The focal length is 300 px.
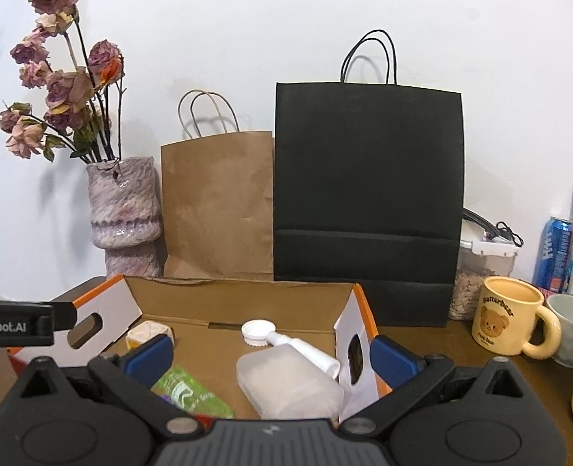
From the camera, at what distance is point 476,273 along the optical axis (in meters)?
0.38

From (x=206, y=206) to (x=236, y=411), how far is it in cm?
32.5

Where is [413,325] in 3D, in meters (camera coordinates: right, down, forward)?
(0.188, 0.130, 0.399)

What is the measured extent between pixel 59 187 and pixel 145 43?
0.41 metres

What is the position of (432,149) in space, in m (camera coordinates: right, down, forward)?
(0.192, -0.114, 0.355)

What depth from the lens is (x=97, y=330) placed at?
313 millimetres

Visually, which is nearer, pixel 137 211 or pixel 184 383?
pixel 184 383

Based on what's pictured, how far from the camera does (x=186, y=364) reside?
0.31 m

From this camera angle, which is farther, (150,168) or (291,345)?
(150,168)

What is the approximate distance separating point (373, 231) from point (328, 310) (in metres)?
0.12

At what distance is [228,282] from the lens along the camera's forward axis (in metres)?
0.39

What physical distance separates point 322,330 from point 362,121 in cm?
28.2

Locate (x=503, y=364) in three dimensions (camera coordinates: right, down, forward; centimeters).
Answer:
(7.1, 4.0, 7.1)

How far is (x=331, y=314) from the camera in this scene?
0.38m

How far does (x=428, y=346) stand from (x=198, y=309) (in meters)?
0.32

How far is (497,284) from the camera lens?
0.36m

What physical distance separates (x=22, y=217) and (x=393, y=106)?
3.257 feet

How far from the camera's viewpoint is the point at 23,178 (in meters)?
0.63

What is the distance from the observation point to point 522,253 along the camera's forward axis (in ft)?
1.52

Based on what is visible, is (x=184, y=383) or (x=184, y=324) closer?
(x=184, y=383)

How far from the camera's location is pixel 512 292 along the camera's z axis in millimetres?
350

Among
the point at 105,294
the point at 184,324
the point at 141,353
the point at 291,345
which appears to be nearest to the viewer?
the point at 141,353

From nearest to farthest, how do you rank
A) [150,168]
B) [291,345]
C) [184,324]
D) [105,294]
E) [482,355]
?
[291,345] < [482,355] < [105,294] < [184,324] < [150,168]
